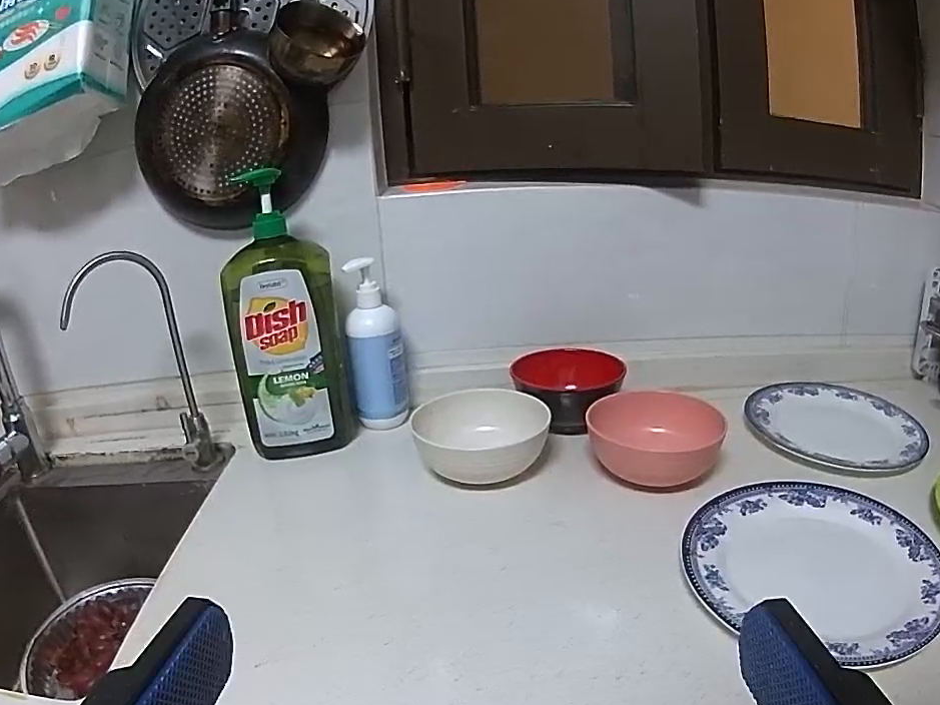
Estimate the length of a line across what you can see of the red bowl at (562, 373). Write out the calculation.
Real size ~ 9.4 cm
Opposite edges: (521, 391), (617, 391)
Size in the image = 617 - 521 = 96 px
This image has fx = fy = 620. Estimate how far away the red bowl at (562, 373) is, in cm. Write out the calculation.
Depth = focal length * real size / size in the image = 620 * 9.4 / 96 = 60.7 cm
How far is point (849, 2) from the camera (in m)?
0.588
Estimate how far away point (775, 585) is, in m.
0.394
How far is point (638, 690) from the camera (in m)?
0.327
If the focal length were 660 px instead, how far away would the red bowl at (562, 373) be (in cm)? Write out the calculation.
Depth = focal length * real size / size in the image = 660 * 9.4 / 96 = 64.6 cm
